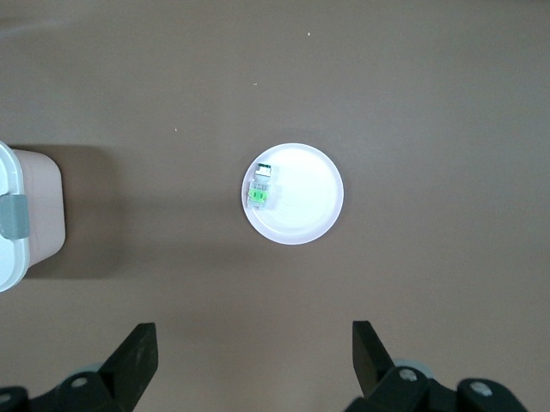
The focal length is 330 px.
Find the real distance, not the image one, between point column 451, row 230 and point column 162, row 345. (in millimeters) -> ~606 mm
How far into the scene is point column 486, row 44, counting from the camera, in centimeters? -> ~58.6 cm
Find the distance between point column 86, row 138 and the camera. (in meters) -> ~0.618 m
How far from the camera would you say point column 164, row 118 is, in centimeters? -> ~61.1 cm
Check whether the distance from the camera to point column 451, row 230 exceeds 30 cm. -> Yes
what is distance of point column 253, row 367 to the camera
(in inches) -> ~26.1 in
